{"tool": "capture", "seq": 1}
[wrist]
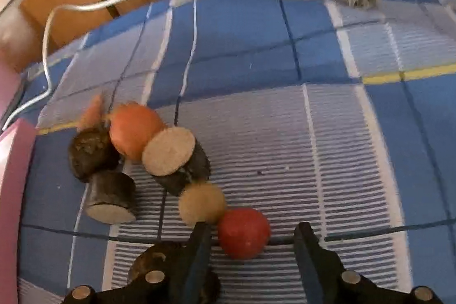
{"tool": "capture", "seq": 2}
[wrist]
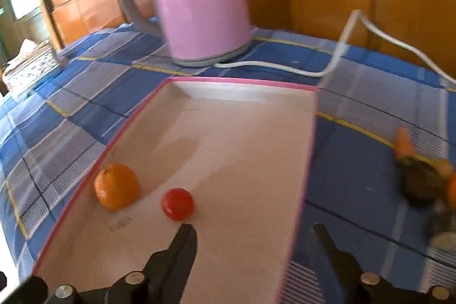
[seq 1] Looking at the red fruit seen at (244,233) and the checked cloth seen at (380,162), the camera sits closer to the red fruit.
